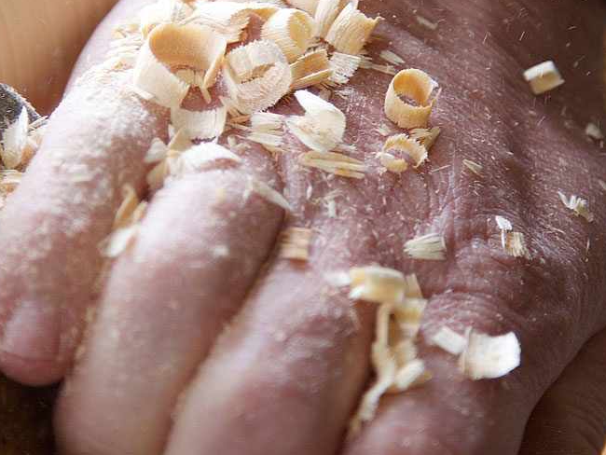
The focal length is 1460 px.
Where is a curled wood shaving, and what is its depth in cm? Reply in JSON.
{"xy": [392, 353], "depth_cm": 22.2}
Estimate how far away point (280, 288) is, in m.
0.223
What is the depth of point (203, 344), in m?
0.218
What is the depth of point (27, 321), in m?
0.219
